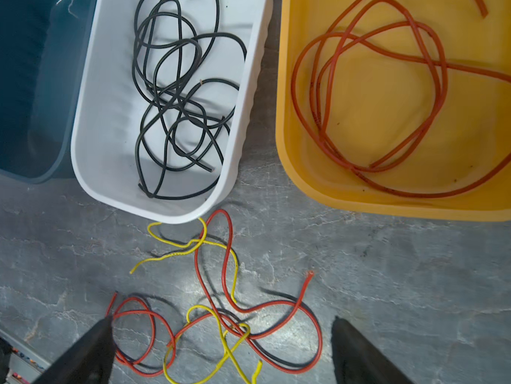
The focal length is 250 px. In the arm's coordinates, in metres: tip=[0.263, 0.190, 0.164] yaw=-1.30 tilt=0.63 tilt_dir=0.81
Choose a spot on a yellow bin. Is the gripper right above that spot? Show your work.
Yellow bin: at (383, 106)
Going straight down, the gripper lands at: (274, 256)
Offset right in the image ≈ 0.092 m
Offset up in the image ≈ 0.122 m
Image right, in the arm's axes = (cos(yaw), sin(yaw)) = (cos(-1.30), sin(-1.30)) = (0.267, -0.964)
Image up, in the arm's axes = (-sin(yaw), cos(yaw)) = (0.964, 0.267)
Move = offset right × image right + offset up × image up = 0.092 × (0.267, -0.964) + 0.122 × (0.964, 0.267) = (0.142, -0.056) m
Goal = tip + move = (0.263, 0.190) + (0.142, -0.056) = (0.405, 0.134) m
Distance to move = √(0.142² + (-0.056)²) = 0.153 m
Lined up (within 0.02 m)? 0.153 ≥ 0.02, so no
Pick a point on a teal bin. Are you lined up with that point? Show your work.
Teal bin: at (42, 6)
Going straight down, the gripper lands at: (274, 256)
Offset right in the image ≈ -0.296 m
Offset up in the image ≈ 0.292 m
Image right, in the arm's axes = (cos(yaw), sin(yaw)) = (cos(-1.30), sin(-1.30)) = (0.267, -0.964)
Image up, in the arm's axes = (-sin(yaw), cos(yaw)) = (0.964, 0.267)
Move = offset right × image right + offset up × image up = -0.296 × (0.267, -0.964) + 0.292 × (0.964, 0.267) = (0.202, 0.363) m
Goal = tip + move = (0.263, 0.190) + (0.202, 0.363) = (0.465, 0.553) m
Distance to move = √(0.202² + 0.363²) = 0.415 m
Lined up (within 0.02 m)? 0.415 ≥ 0.02, so no
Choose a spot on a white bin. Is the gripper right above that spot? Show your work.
White bin: at (112, 106)
Going straight down, the gripper lands at: (274, 256)
Offset right in the image ≈ -0.165 m
Offset up in the image ≈ 0.145 m
Image right, in the arm's axes = (cos(yaw), sin(yaw)) = (cos(-1.30), sin(-1.30)) = (0.267, -0.964)
Image up, in the arm's axes = (-sin(yaw), cos(yaw)) = (0.964, 0.267)
Move = offset right × image right + offset up × image up = -0.165 × (0.267, -0.964) + 0.145 × (0.964, 0.267) = (0.096, 0.198) m
Goal = tip + move = (0.263, 0.190) + (0.096, 0.198) = (0.359, 0.388) m
Distance to move = √(0.096² + 0.198²) = 0.220 m
Lined up (within 0.02 m)? 0.220 ≥ 0.02, so no
